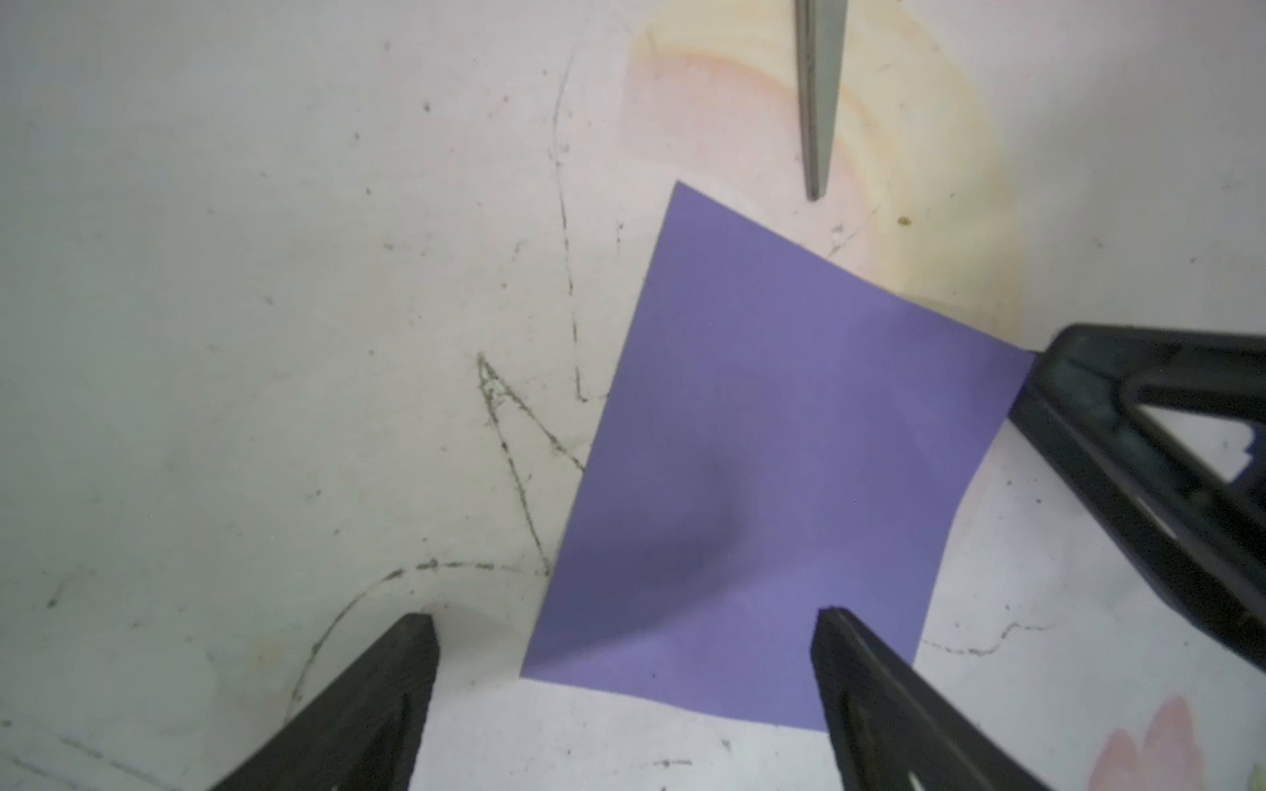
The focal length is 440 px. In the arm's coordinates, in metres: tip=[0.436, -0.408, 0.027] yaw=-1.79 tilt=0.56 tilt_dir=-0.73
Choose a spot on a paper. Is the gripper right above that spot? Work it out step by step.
Paper: at (806, 413)
Where the gripper would land: (612, 613)
Error right in the image: about 0.054 m
Error up in the image: about 0.043 m
Image right, in the arm's axes = (cos(yaw), sin(yaw)) = (cos(-1.79), sin(-1.79)) = (-0.217, -0.976)
Image up, in the arm's axes = (-sin(yaw), cos(yaw)) = (0.976, -0.217)
Move = error right * image right + error up * image up = 0.054 * (-0.217, -0.976) + 0.043 * (0.976, -0.217) = (0.030, -0.062) m
Target = tip + move = (0.436, -0.408) + (0.030, -0.062) = (0.466, -0.470) m
Length of the move = sqrt(0.030^2 + (-0.062)^2) = 0.069 m
Lined up (within 0.02 m)? 0.069 >= 0.02, so no
